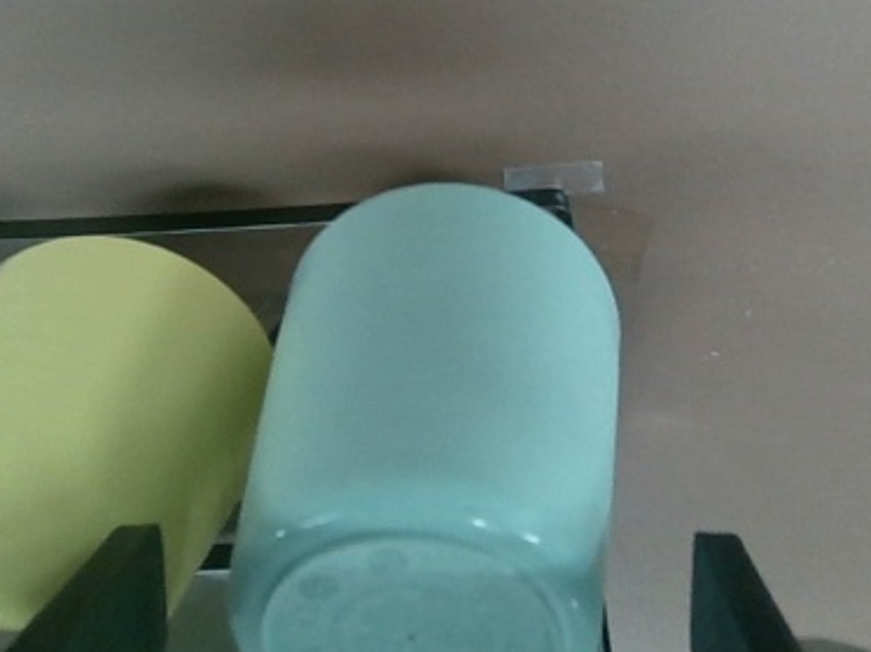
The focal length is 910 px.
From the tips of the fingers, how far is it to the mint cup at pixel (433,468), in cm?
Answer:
Around 3.8 cm, I'd say.
